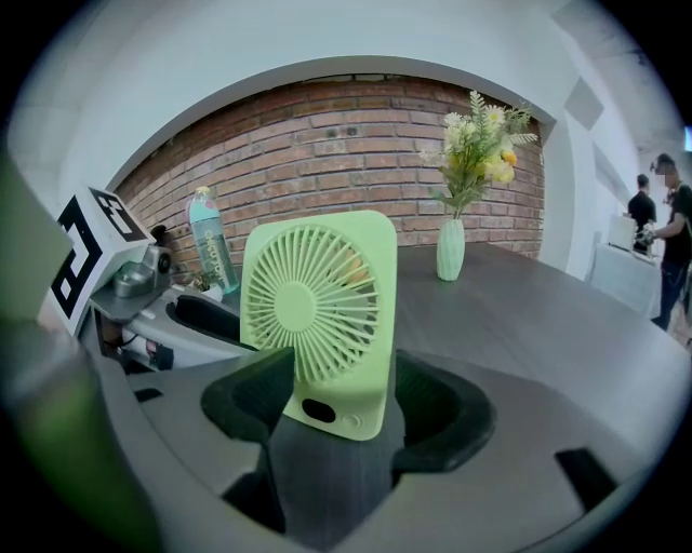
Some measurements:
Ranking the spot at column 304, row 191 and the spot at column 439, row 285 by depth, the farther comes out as the spot at column 304, row 191.
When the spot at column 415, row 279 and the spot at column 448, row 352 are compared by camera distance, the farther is the spot at column 415, row 279.
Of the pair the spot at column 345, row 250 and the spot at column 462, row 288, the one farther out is the spot at column 462, row 288.
